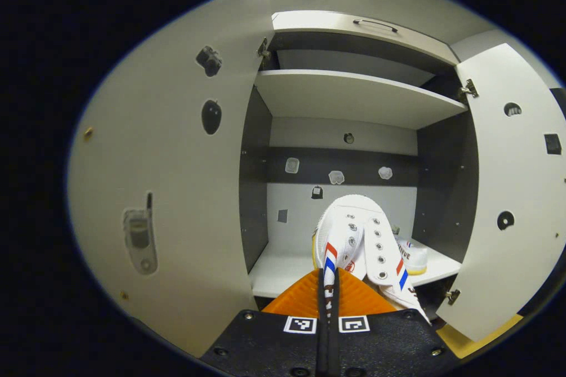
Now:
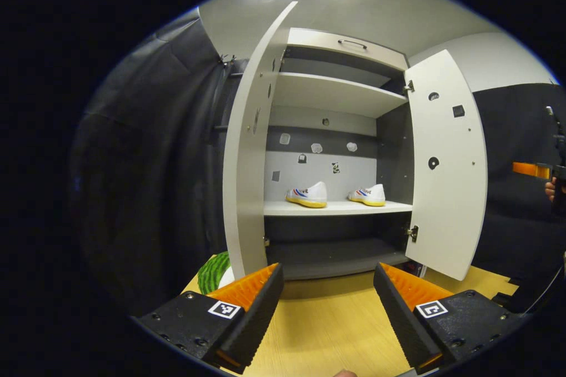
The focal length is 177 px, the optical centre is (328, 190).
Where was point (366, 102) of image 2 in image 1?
[405, 108]
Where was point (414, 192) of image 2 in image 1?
[467, 249]
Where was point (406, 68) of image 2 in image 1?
[457, 62]
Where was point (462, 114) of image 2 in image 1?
[558, 151]
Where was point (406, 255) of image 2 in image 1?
[437, 313]
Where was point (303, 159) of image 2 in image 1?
[318, 193]
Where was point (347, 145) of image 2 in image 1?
[379, 170]
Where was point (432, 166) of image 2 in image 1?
[502, 225]
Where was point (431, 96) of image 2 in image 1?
[508, 108]
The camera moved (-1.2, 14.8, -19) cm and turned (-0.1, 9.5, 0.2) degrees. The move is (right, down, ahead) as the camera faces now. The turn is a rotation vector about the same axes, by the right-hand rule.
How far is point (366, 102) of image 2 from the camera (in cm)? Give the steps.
Match in image 1: (405, 108)
Lens distortion: too large to triangulate
Estimated depth ≈ 58.6 cm
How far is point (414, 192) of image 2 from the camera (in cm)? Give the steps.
Match in image 1: (467, 249)
Lens distortion: too large to triangulate
Estimated depth ≈ 53.3 cm
